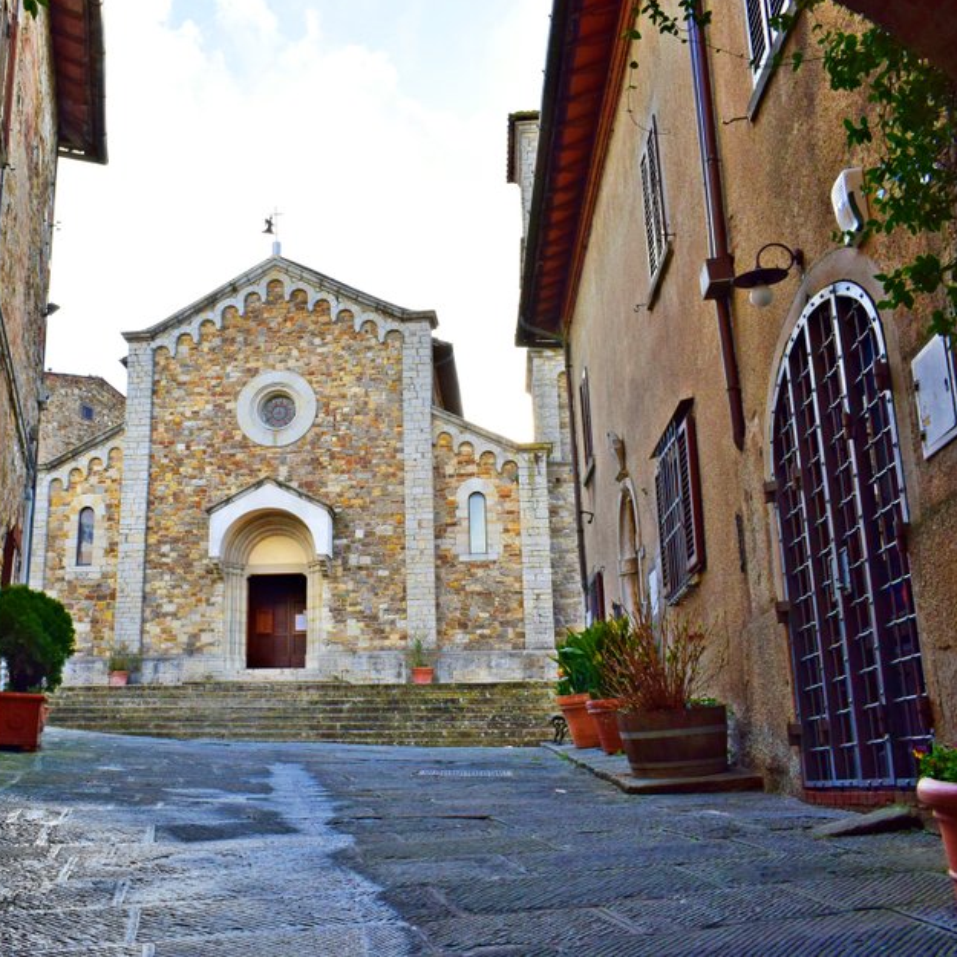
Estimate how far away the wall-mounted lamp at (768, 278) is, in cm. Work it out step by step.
Edges: (801, 251), (750, 303)
Real size: about 34.2 cm
Apparent size = sqrt((801 - 750)^2 + (303 - 251)^2) = 73 px
Focal length: about 1190 px
Distance = focal length * real size / apparent size = 1190 * 34.2 / 73 = 557.5 cm
